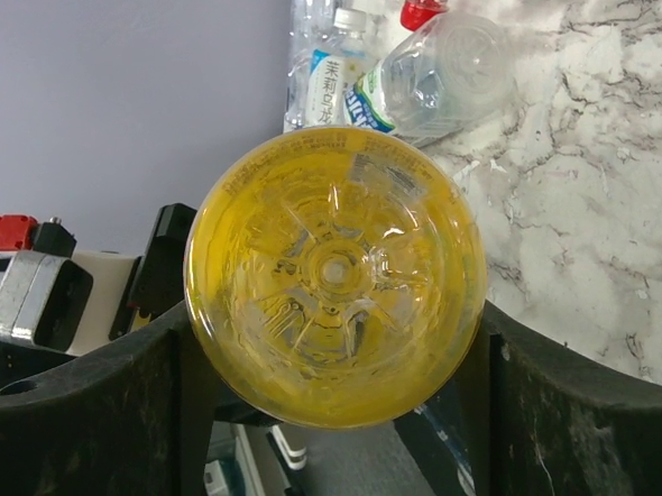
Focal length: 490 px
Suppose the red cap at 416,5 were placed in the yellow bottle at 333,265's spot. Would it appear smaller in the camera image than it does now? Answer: No.
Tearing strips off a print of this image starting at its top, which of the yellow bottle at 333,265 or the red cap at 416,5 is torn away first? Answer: The red cap.
